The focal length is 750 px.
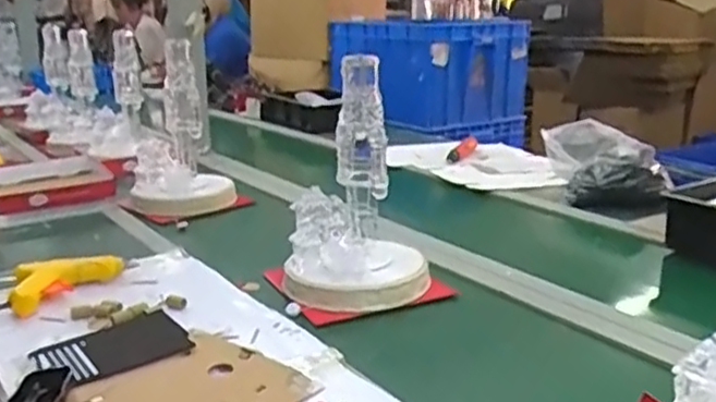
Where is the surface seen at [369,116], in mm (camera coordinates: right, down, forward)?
(17, -118, 1049)

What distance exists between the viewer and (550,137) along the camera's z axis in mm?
1701

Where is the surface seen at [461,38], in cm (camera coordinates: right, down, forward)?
(34.5, -54.1, 251.4)

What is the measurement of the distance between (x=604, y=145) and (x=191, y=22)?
3.432 feet

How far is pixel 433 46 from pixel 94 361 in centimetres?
174.3

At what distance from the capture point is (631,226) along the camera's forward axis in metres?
1.50

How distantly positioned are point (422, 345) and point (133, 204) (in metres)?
0.73

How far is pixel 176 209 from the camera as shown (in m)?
1.53

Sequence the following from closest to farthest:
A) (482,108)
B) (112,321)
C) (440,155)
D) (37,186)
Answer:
(112,321) → (37,186) → (440,155) → (482,108)

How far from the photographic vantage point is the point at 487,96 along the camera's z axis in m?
2.64

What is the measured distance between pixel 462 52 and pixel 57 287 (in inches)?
69.04

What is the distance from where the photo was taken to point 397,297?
1.06 metres

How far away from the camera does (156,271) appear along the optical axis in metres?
1.19

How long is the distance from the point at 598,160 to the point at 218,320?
0.86m

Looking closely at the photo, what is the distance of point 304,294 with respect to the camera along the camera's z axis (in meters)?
1.05

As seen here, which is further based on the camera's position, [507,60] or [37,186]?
[507,60]

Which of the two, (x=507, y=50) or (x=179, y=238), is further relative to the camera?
(x=507, y=50)

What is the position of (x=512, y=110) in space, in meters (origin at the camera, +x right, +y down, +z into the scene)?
(0.565, -0.330, 2.752)

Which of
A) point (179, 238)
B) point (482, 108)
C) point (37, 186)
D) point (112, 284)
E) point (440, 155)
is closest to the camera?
point (112, 284)

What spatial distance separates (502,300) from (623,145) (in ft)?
2.09

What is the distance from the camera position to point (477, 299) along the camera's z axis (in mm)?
1064

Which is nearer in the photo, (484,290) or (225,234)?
(484,290)

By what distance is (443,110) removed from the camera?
2.54m
